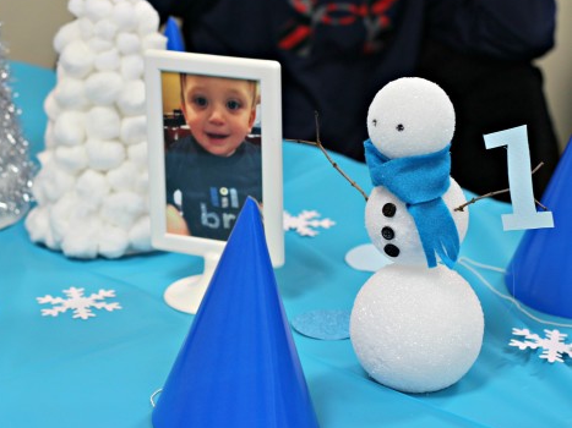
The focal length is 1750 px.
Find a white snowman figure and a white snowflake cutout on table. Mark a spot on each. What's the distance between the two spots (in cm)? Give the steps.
White snowman figure: pixel (412, 235), depth ≈ 132.5 cm
White snowflake cutout on table: pixel (79, 303), depth ≈ 151.0 cm
Offset in the image plane ≈ 27.0 cm
Depth offset = 151.0 - 132.5 = 18.5 cm
Distance = √(offset in the image plane² + depth offset²) = √(27.0² + 18.5²) = 32.7 cm
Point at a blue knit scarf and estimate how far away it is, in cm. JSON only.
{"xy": [420, 196], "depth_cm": 131.8}
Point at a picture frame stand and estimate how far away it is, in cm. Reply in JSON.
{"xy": [191, 286], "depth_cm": 153.2}
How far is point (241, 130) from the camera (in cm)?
148.9
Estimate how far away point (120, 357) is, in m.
1.41
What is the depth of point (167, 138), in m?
1.53
